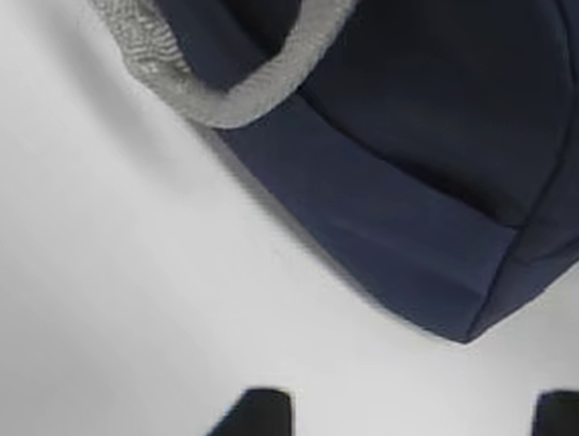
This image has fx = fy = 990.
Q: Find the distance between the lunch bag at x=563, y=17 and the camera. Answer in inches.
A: 6.7 inches
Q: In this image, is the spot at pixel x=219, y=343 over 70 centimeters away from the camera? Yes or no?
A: no
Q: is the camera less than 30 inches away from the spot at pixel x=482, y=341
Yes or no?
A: yes
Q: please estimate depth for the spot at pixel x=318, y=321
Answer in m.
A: 0.327 meters
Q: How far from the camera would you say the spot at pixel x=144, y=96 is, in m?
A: 0.340 meters
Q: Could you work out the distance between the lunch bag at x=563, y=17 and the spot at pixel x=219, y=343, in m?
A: 0.183 meters
